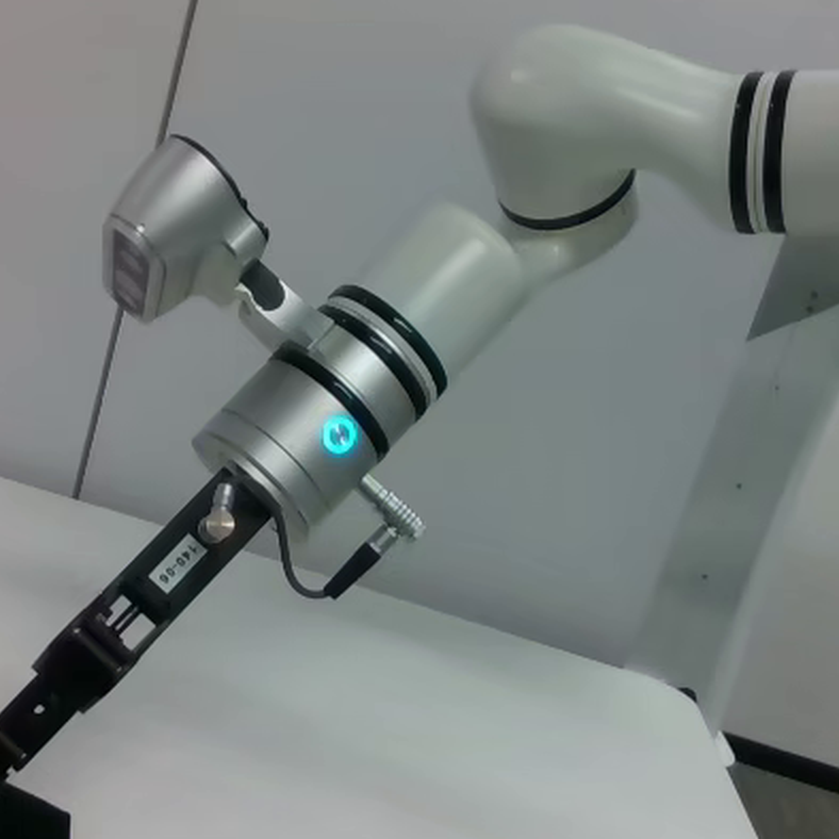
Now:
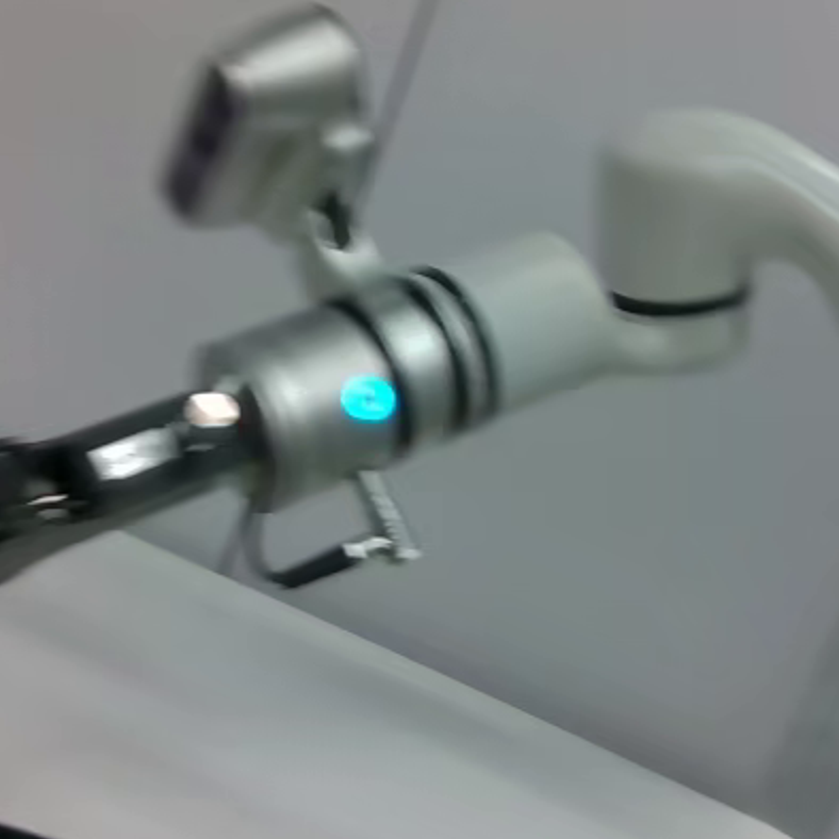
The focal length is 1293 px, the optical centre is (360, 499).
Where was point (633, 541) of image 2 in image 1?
[493, 410]
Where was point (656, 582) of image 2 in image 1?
[519, 448]
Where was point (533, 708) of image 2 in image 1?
[408, 587]
